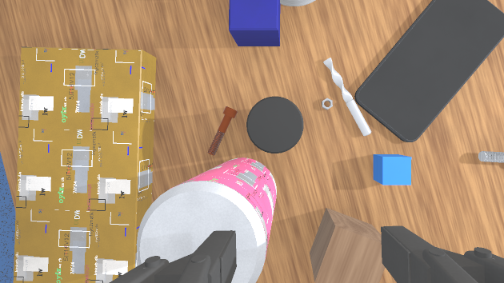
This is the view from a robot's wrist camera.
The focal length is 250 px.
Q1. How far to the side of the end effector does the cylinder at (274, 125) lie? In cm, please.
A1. That's 1.8 cm left.

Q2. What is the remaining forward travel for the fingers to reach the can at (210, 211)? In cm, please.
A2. Looks like 0.8 cm.

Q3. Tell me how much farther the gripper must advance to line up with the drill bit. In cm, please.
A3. Looks like 12.2 cm.

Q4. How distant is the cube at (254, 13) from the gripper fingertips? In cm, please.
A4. 17.7 cm away.

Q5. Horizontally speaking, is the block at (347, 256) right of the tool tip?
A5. Yes.

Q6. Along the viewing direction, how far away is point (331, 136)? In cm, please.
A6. That's 24.1 cm.

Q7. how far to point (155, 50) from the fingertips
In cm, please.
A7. Approximately 23.3 cm.

